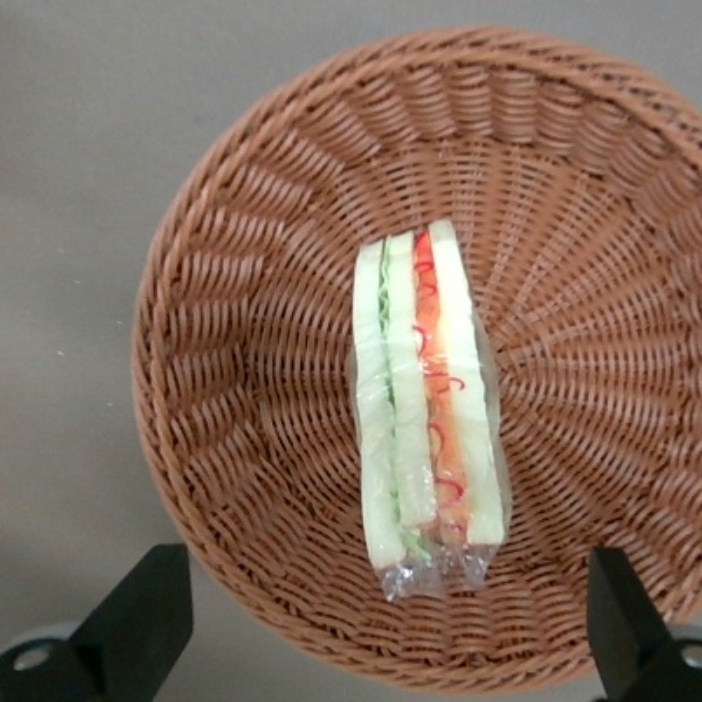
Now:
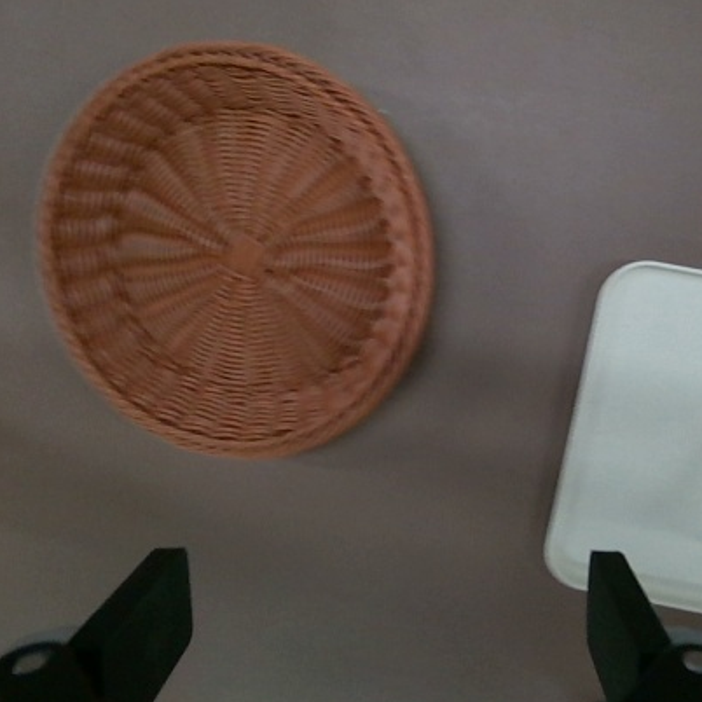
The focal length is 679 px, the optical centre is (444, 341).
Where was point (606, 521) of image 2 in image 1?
out of view
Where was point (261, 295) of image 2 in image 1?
hidden
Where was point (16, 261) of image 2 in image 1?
[74, 283]
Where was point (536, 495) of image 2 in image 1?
out of view
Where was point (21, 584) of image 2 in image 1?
out of view
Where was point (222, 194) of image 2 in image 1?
hidden
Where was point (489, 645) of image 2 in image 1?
out of view
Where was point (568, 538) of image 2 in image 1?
out of view
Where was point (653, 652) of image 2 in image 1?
on the gripper
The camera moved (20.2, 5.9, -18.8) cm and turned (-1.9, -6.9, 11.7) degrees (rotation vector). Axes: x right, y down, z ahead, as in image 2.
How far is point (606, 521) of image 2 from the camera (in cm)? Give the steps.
Match in image 1: out of view, so can't triangulate
Depth ≈ 53.8 cm
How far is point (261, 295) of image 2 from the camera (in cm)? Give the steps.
Match in image 1: hidden, so can't triangulate
Depth ≈ 52.1 cm
